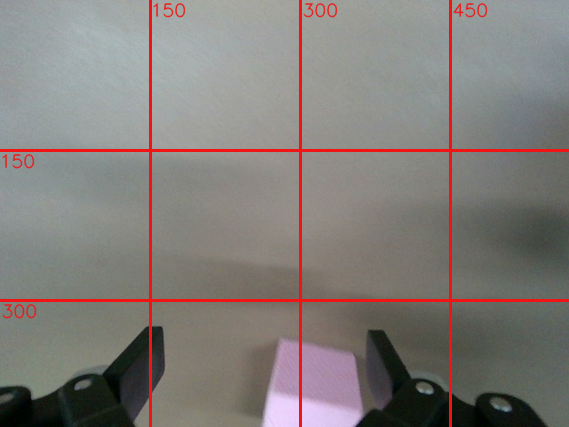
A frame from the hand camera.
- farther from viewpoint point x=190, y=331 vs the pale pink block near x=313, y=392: Point x=190, y=331
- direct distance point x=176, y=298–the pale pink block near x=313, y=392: 12.7 centimetres
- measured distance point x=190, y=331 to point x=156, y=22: 22.8 centimetres
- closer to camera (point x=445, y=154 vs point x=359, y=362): Point x=445, y=154
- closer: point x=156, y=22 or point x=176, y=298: Point x=156, y=22
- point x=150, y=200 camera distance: 25.7 centimetres
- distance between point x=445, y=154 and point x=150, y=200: 21.2 centimetres
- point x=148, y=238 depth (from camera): 26.4 centimetres
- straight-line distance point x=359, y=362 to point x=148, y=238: 19.1 centimetres
